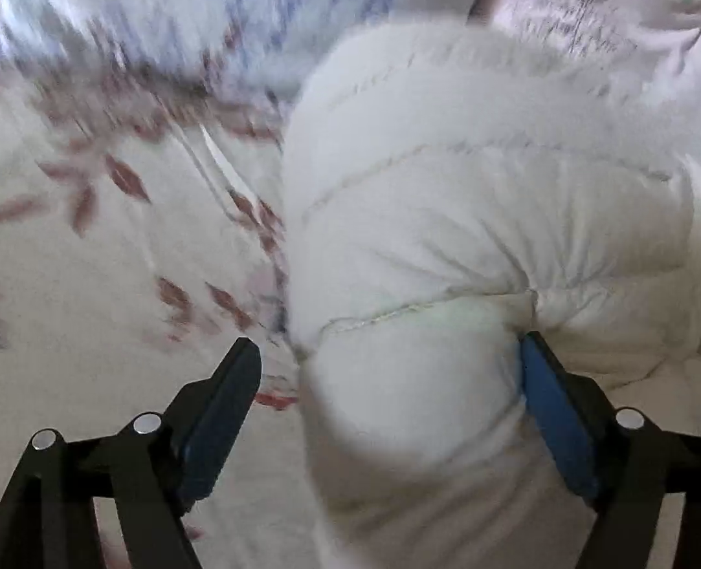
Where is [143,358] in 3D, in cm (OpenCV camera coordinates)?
(-8.6, 3.2, 14.8)

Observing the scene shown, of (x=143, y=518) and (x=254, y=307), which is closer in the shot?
(x=143, y=518)

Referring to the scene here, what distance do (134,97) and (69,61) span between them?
0.08 meters

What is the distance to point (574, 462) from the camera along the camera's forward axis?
0.238 feet

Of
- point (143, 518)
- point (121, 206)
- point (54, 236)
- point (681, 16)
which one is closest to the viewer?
point (143, 518)

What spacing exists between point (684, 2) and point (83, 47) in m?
0.52

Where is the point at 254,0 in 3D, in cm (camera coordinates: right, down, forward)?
(-6.6, -17.7, 20.1)

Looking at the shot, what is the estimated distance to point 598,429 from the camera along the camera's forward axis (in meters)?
0.07

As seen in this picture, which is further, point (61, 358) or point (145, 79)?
point (145, 79)

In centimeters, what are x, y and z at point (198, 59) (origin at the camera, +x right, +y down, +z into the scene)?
(-10.8, -14.7, 22.5)

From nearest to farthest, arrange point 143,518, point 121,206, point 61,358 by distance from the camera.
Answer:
point 143,518 → point 61,358 → point 121,206

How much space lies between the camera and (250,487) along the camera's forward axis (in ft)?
0.45

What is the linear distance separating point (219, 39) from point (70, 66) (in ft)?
0.41

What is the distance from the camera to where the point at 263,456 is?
0.476 feet

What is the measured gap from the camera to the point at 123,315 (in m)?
0.15

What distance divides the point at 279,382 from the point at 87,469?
0.10 metres

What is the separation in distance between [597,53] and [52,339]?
15.83 inches

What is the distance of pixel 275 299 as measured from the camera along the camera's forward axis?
18.7 centimetres

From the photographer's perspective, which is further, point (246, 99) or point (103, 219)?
point (246, 99)

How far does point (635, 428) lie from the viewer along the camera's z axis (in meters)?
0.07

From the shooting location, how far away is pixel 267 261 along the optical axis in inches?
7.73

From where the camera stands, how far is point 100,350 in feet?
0.46

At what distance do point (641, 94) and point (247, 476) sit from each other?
0.40 meters
